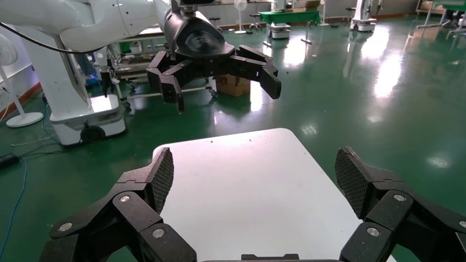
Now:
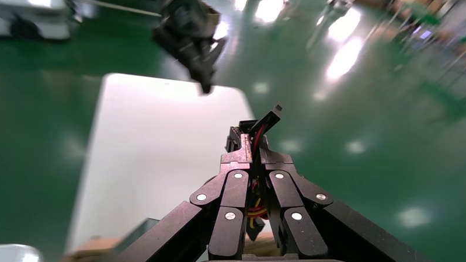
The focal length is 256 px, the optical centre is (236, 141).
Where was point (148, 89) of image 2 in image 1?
[194, 151]
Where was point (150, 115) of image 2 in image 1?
[200, 176]
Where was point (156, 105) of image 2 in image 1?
[205, 165]
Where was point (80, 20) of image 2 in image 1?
[133, 113]
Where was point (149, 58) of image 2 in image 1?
[196, 127]
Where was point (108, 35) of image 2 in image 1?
[157, 119]
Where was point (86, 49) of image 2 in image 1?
[141, 135]
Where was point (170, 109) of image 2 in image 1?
[219, 165]
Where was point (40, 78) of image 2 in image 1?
[107, 170]
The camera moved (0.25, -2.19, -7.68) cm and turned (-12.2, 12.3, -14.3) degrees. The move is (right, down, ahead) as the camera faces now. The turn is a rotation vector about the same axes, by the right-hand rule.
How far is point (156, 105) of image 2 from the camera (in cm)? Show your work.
In image 1: (205, 165)
Lens distortion: small
With the camera's turn undone = (205, 165) rotated by (12.2, -12.3, 14.3) degrees = (148, 94)
Shift in y = 94 - 105 = -11 px
Pixels from centre = 94 - 141 = -47 px
Depth = (focal length · move down - pixels from centre · move ahead) / shift = (256 · (-2.19) - (-47) · (-7.68)) / (-11) = (-560.64 - 360.96) / (-11) = -921.6 / (-11) = 83.8 cm
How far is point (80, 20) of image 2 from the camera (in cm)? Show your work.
In image 1: (133, 113)
Lens distortion: small
With the camera's turn undone = (133, 113) rotated by (12.2, -12.3, 14.3) degrees = (73, 11)
Shift in y = 11 - 20 = -9 px, too small to triangulate
Estimated depth ≈ 228.5 cm
